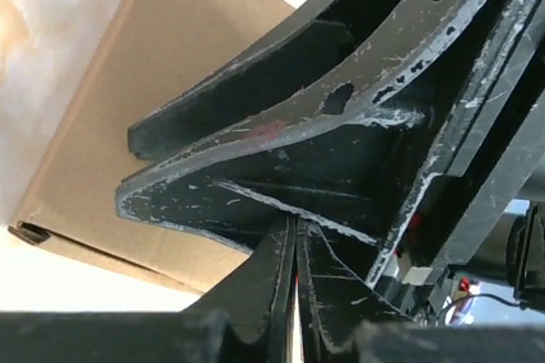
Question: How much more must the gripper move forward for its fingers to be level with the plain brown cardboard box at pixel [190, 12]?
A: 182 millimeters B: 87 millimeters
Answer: B

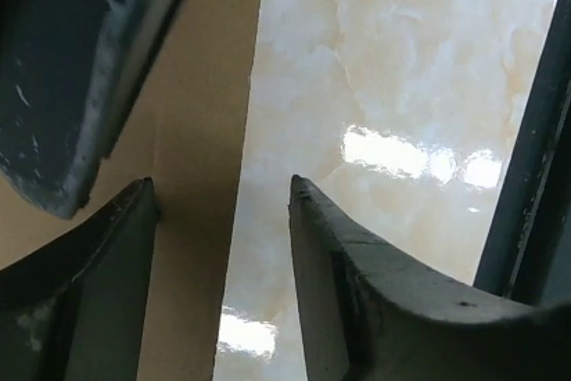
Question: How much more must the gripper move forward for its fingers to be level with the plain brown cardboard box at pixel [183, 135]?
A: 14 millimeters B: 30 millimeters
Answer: A

